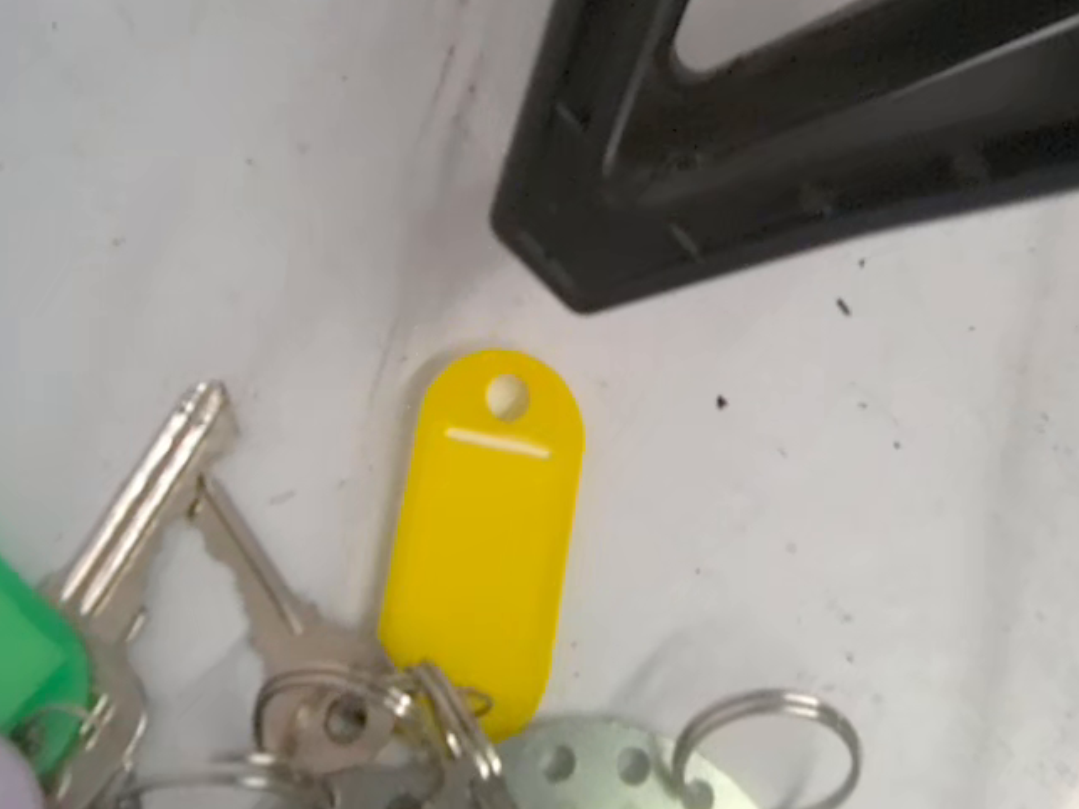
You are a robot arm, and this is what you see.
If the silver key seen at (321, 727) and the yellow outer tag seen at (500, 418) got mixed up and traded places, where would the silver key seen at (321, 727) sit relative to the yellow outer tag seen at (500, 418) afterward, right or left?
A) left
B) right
B

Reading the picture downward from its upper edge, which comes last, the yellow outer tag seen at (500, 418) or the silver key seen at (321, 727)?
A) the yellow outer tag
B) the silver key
B

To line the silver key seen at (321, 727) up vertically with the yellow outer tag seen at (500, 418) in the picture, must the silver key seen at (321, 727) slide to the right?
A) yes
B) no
A

